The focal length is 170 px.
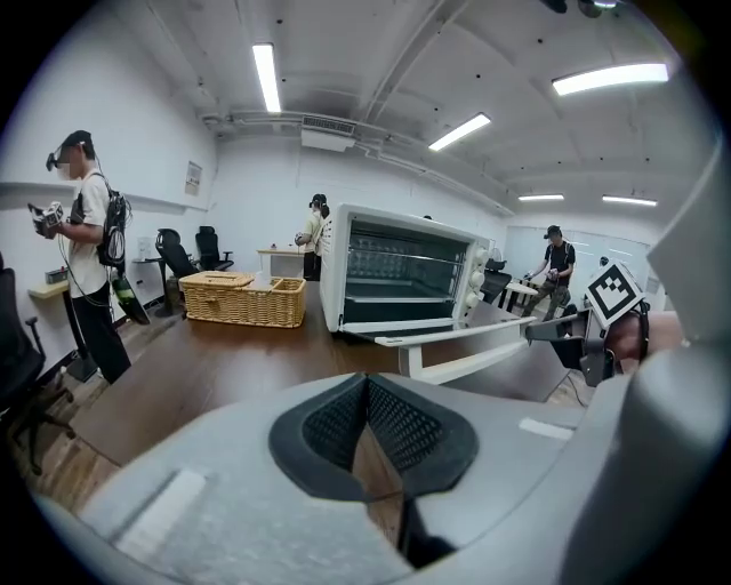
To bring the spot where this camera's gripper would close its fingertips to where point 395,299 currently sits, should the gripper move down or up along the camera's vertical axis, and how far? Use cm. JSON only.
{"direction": "up", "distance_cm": 3.2}

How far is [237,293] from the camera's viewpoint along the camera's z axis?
0.331 metres

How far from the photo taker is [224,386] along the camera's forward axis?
0.189 m

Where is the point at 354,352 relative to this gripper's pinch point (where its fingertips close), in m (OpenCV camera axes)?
(-0.026, 0.067, 0.214)

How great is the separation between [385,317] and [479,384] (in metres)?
0.238

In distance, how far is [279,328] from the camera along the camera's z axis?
0.370m

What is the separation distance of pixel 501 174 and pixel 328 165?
4.451 metres

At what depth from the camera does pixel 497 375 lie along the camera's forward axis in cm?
27.0

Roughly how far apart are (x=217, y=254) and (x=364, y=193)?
333.1 cm

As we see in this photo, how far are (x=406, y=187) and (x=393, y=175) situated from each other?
0.412 meters

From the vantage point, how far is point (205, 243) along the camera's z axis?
258.6 centimetres

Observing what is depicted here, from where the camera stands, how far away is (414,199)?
12.307 ft

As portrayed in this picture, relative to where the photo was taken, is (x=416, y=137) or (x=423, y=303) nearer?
(x=423, y=303)

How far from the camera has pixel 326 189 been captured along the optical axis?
3227 mm

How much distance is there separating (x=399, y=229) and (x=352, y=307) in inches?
7.70

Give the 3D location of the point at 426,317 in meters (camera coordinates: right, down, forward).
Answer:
(0.166, 0.070, 0.440)

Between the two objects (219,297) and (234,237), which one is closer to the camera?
(219,297)

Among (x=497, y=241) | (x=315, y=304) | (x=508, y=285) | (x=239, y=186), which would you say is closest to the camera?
(x=315, y=304)

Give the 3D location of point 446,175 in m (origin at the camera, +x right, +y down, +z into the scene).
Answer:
(1.955, -2.757, 3.446)

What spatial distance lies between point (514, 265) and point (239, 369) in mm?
6349

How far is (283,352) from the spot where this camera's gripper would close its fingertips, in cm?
25.0

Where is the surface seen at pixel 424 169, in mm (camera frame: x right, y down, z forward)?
(1348, -2713, 3287)

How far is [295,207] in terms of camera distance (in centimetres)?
317.1

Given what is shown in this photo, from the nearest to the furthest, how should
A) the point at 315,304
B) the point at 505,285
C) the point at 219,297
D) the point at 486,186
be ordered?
the point at 219,297
the point at 315,304
the point at 505,285
the point at 486,186

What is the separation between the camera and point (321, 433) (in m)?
0.065

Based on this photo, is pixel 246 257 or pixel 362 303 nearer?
pixel 362 303

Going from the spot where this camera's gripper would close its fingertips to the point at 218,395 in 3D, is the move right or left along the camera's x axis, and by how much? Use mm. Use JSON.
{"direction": "left", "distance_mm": 206}
